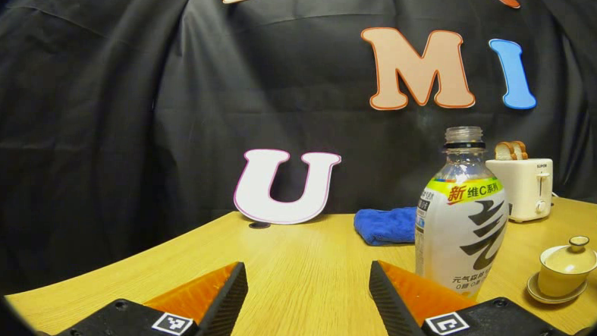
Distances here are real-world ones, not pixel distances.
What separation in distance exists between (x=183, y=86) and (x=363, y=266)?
0.838 m

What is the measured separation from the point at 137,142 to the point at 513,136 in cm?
129.8

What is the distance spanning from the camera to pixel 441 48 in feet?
2.100

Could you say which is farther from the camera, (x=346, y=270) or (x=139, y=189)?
(x=139, y=189)

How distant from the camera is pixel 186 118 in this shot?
0.770 meters

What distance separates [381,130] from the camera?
749mm

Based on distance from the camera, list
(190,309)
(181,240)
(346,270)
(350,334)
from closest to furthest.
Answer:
(190,309) → (350,334) → (346,270) → (181,240)

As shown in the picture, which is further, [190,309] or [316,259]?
[316,259]

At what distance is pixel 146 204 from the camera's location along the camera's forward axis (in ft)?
2.396

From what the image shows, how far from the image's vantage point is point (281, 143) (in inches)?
32.14

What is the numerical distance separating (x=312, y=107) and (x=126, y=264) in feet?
2.384

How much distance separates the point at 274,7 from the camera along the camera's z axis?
78.7 cm

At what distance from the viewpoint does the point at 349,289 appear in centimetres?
27.5

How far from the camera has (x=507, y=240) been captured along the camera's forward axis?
0.307 metres

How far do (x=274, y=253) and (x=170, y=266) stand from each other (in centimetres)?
18.6

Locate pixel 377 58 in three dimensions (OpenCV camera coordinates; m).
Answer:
(0.271, -0.429, 0.731)

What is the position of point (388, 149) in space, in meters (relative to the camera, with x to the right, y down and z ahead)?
(0.290, -0.068, 0.747)

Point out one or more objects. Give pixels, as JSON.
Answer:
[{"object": "teacup", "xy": [568, 266]}, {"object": "water bottle", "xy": [462, 215]}]
